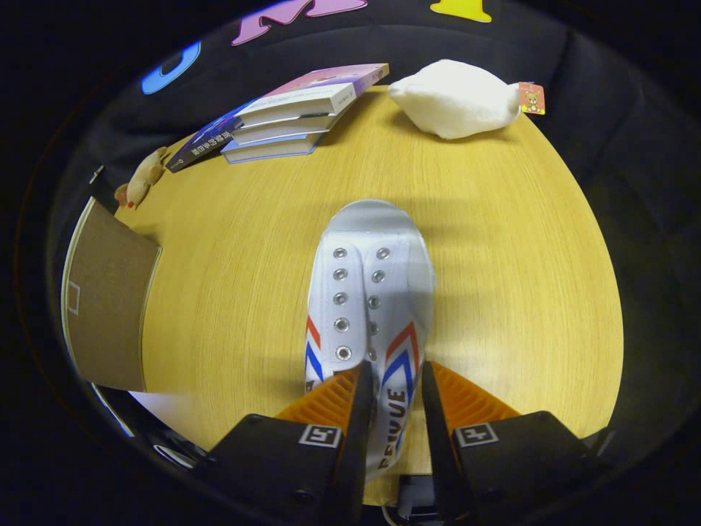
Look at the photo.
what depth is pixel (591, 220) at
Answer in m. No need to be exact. Depth: 0.17 meters.
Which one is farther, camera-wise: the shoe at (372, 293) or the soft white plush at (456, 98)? The soft white plush is the more distant one.
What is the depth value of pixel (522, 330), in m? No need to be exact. It's 0.14 meters away.
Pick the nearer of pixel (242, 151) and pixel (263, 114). Pixel (263, 114), I think.
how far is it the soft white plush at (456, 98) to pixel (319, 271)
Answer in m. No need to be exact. 0.26 meters or so.
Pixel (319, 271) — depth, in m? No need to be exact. Close to 0.16 meters.
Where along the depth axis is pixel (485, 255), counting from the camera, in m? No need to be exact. Its depth is about 0.18 meters.
